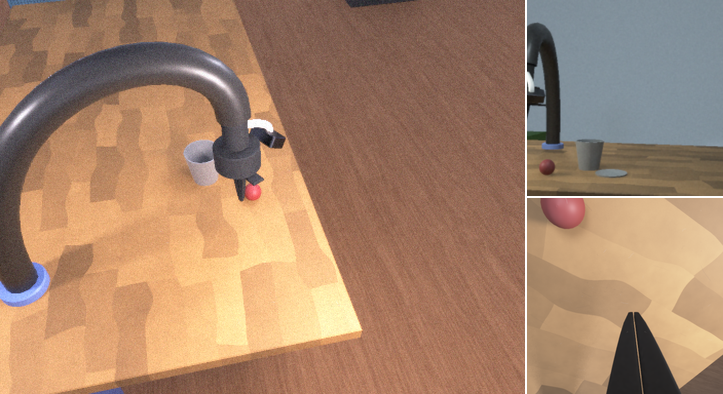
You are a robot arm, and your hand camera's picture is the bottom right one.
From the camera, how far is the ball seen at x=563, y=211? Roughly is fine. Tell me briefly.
13cm from the camera.
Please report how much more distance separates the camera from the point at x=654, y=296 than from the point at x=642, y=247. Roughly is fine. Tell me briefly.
4cm.
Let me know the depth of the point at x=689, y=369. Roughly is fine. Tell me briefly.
33cm or so.
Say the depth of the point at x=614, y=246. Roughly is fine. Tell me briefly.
Depth: 18cm.
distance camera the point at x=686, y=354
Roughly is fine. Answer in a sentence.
It's 30cm away.
